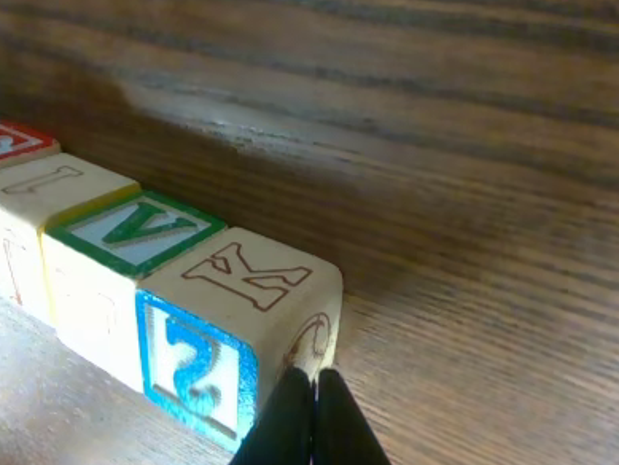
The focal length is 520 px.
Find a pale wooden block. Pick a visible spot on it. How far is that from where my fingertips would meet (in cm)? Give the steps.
Where the fingertips would meet: pixel (307, 393), depth ~ 9.5 cm
Pale wooden block: pixel (241, 301), depth ~ 9.6 cm
Forward = object depth - fingertip depth = 9.6 - 9.5 = 0.1 cm
Right of the fingertips ~ -1.2 cm
Down from the fingertips ~ -1.7 cm
Distance = sqrt(forward**2 + right**2 + down**2) = sqrt(0.1**2 + (-1.2)**2 + (-1.7)**2) = 2.1 cm
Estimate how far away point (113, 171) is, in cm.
14.0
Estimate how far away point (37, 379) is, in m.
0.22
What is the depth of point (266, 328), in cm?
9.1
